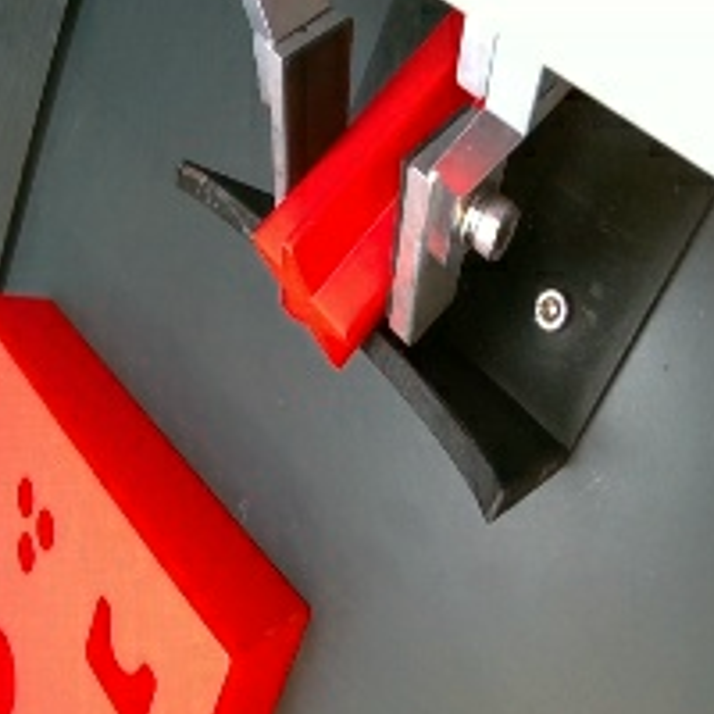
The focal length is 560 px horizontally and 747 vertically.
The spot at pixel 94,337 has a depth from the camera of 31.2cm.
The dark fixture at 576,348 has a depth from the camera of 17.5cm.
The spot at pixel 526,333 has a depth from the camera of 18.2cm.
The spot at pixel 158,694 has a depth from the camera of 20.8cm.
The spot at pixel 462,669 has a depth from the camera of 19.9cm.
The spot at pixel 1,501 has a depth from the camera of 27.0cm.
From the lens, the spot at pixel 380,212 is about 14.5cm away.
